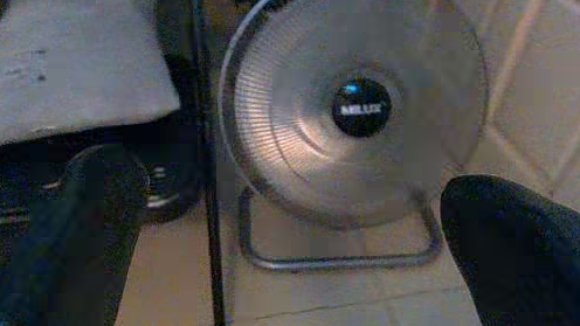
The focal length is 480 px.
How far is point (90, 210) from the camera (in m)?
0.077
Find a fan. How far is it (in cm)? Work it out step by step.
Position in the image: (352, 90)
Edge pixels: (222, 120), (486, 105)
Apparent span = sqrt((486 - 222)**2 + (120 - 105)**2) = 264 px
Physical span ~ 42.2 cm
Distance = focal length * physical span / apparent span = 480 * 42.2 / 264 = 76.7 cm
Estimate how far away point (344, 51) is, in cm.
72.8
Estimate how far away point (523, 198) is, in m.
0.081
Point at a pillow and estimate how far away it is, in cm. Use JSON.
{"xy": [67, 57], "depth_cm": 63.4}
